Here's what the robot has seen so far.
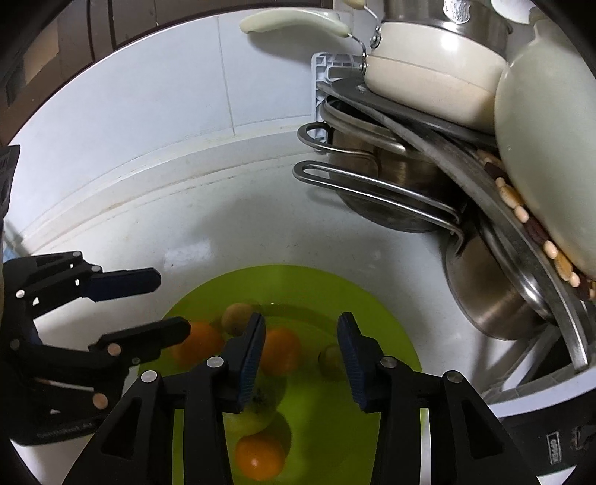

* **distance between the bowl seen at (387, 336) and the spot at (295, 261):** 11.2 cm
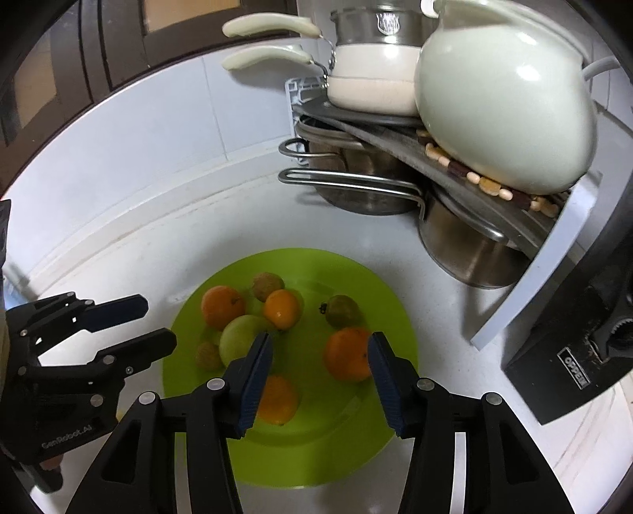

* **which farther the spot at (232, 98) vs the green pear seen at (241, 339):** The spot at (232, 98)
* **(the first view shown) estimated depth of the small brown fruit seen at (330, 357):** 14.6 cm
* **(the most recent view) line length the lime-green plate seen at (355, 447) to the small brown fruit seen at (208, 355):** 13.6 cm
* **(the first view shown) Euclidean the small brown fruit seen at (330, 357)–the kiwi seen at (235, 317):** 7.4 cm
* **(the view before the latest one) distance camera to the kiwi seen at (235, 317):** 15.9 cm
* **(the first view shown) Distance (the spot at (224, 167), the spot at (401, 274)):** 29.4 cm
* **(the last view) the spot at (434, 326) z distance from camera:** 20.7 cm
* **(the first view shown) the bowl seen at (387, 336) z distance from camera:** 15.7 cm
